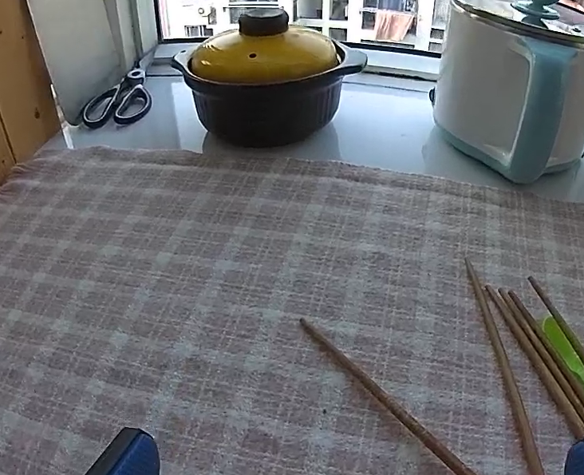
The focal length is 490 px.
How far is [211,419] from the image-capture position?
0.851ft

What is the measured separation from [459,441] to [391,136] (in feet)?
1.09

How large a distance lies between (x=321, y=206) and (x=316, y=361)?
0.15 metres

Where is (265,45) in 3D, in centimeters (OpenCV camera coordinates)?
(-2.9, -18.0, 43.9)

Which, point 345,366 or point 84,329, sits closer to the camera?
point 345,366

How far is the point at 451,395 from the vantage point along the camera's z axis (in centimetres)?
26.2

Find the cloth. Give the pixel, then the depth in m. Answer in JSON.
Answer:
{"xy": [164, 303], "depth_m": 0.327}

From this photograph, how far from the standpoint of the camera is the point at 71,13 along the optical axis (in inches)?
20.51

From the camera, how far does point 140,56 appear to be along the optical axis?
66.9 cm

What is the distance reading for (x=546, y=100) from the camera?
13.33 inches

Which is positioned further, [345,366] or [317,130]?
[317,130]

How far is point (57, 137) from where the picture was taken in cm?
53.9

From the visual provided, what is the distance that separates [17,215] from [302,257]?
0.28m

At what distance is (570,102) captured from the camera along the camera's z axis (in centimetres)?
37.3

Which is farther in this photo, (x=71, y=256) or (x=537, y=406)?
(x=71, y=256)

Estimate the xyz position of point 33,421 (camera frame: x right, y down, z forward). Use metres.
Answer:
(-0.164, 0.106, 0.258)

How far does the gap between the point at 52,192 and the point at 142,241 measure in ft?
0.47

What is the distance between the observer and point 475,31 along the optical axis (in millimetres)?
385
